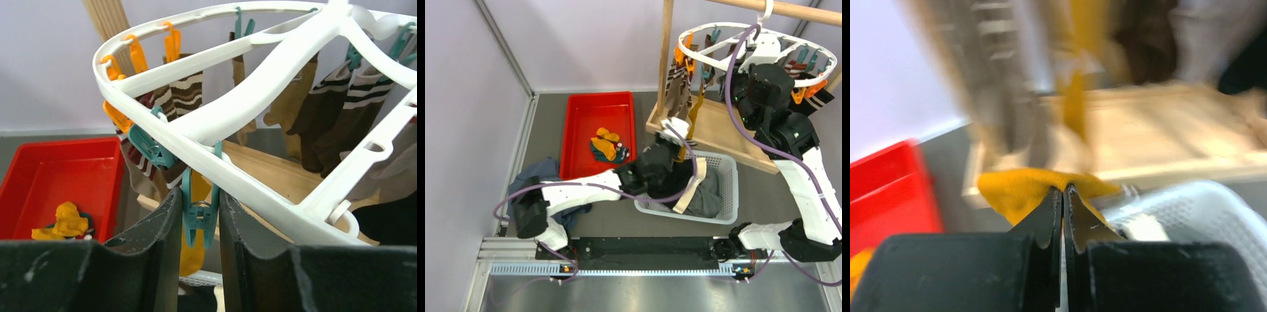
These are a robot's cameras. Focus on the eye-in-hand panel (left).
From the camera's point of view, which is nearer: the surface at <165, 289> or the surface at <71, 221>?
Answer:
surface at <165, 289>
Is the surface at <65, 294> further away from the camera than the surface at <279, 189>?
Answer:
no
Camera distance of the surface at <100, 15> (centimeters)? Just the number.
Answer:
30.5
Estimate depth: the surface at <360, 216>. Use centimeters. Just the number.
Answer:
43.1
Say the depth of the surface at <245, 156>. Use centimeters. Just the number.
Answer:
68.0
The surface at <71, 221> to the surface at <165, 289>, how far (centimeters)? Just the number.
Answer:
61.1
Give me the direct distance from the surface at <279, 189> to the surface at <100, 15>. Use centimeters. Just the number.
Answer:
52.2
